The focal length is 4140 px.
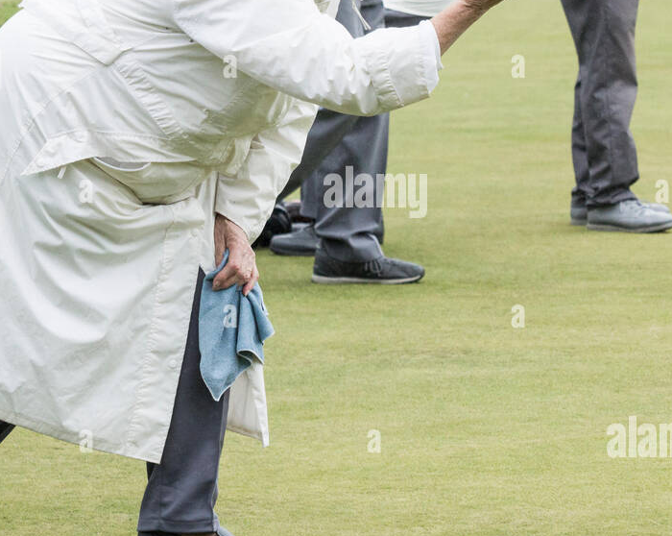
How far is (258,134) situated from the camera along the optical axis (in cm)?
834

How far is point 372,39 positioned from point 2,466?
2.72 m

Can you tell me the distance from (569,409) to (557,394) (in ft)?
1.03

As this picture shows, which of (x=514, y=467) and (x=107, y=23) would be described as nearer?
(x=107, y=23)

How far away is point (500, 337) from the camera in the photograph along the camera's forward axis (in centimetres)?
1222

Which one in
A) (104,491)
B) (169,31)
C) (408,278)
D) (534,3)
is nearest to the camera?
(169,31)

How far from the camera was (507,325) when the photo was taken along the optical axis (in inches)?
493

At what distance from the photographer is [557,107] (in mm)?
20563

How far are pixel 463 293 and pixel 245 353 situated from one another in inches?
206

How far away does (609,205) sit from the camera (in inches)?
602

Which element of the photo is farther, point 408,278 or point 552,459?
point 408,278

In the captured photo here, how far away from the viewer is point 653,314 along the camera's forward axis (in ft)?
41.5

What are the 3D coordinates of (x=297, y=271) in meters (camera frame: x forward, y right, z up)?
(14.30, -0.13, -0.01)

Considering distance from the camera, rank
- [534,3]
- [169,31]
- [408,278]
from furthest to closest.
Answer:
1. [534,3]
2. [408,278]
3. [169,31]

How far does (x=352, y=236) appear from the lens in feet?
45.1

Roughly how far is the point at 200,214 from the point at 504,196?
28.2 ft

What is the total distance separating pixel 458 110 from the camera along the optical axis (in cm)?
2054

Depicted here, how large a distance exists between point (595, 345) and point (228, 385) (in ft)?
12.9

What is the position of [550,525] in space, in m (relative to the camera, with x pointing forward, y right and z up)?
(8.77, 0.45, -0.55)

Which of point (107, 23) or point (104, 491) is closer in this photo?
point (107, 23)

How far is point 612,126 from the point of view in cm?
1510

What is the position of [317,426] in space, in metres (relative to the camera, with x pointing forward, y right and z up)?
(10.44, -0.05, -0.40)

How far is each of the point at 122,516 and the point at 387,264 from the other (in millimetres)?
4777
